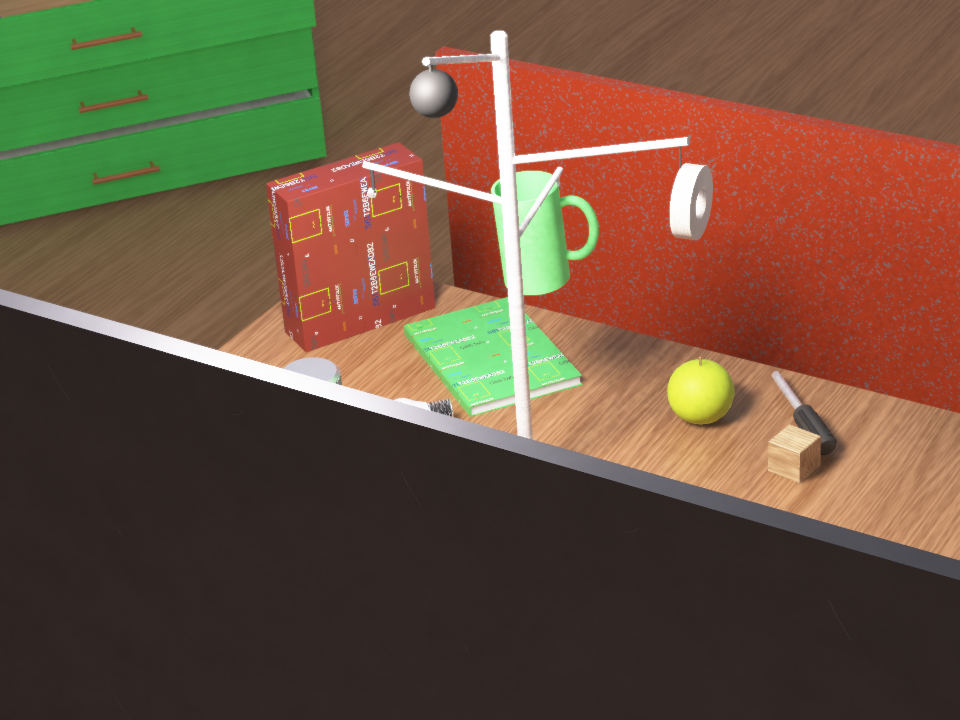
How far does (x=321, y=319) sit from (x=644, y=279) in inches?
20.25

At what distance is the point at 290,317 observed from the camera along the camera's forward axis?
2.64 metres

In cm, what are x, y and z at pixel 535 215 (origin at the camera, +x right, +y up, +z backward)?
(5.7, 14.8, -230.4)

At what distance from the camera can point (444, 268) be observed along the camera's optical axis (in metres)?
4.09

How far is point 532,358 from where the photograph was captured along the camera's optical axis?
2.57 meters

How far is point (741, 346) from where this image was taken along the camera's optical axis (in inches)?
114.67

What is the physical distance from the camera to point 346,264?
102.72 inches

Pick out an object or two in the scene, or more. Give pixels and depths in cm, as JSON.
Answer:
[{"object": "book", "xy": [485, 356], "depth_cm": 257.8}, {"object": "screwdriver", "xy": [807, 417], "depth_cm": 241.0}]

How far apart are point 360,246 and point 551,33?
7.986 ft

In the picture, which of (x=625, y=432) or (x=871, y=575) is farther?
(x=625, y=432)

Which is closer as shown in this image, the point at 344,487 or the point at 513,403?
the point at 344,487

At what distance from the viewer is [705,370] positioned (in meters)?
2.42

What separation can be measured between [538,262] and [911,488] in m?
0.45

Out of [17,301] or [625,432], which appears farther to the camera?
[625,432]

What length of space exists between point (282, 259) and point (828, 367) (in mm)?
726

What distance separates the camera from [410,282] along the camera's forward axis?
2667 millimetres

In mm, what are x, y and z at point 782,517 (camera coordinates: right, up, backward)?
(207, -108, -1539)

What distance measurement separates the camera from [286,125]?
441.2 cm
